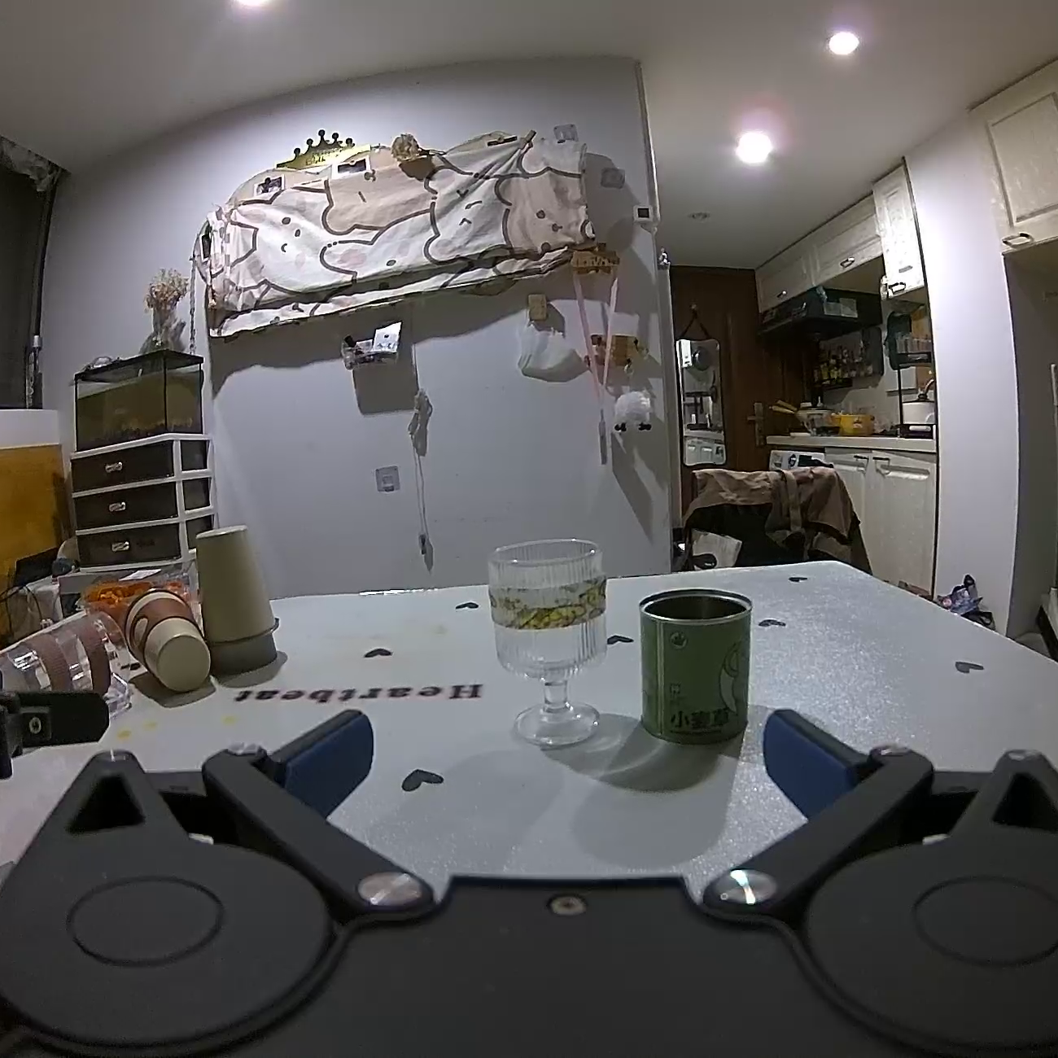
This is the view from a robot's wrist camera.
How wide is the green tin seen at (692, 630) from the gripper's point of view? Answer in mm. ~66 mm.
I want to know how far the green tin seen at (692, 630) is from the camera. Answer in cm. ~34.2 cm.
